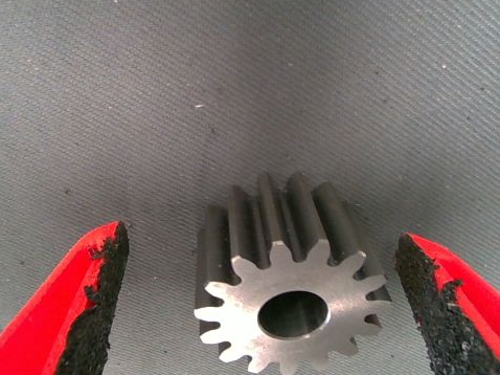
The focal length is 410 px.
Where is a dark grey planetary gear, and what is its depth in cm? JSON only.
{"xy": [292, 280], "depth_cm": 8.0}
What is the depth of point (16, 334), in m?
0.061
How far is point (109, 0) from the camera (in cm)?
7.8
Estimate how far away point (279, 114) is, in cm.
9.1
